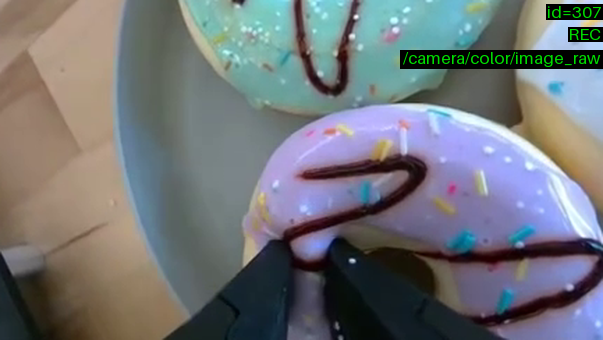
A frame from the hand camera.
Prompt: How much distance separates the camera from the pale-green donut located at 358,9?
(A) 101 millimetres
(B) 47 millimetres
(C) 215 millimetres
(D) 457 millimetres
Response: (A) 101 millimetres

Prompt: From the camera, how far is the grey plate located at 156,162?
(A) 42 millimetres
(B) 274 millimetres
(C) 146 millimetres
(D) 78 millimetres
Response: (C) 146 millimetres

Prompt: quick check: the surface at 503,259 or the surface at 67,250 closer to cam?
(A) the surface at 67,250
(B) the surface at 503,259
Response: (B) the surface at 503,259

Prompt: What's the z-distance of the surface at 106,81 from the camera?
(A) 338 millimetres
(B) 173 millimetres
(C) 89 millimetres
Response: (B) 173 millimetres

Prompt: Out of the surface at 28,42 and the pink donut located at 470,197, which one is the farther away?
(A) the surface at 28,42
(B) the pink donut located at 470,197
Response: (A) the surface at 28,42

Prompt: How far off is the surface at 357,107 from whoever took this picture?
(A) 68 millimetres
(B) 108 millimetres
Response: (B) 108 millimetres

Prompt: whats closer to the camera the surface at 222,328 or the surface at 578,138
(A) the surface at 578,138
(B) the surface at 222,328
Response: (B) the surface at 222,328

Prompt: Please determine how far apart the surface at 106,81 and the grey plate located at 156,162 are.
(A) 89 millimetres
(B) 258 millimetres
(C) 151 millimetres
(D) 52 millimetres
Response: (D) 52 millimetres

